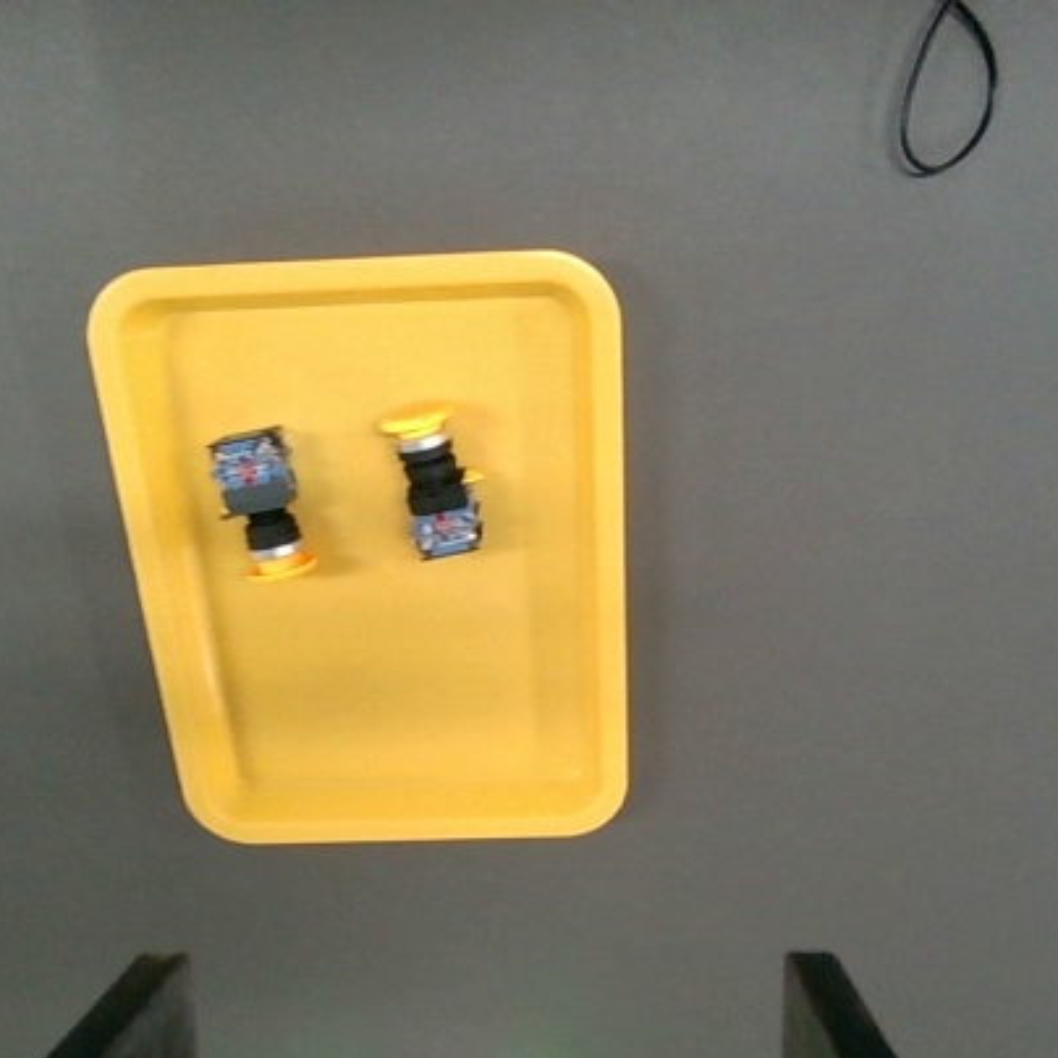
Width of the yellow tray please. [meters] Answer in a sentence. Answer: It's about 0.264 meters across.
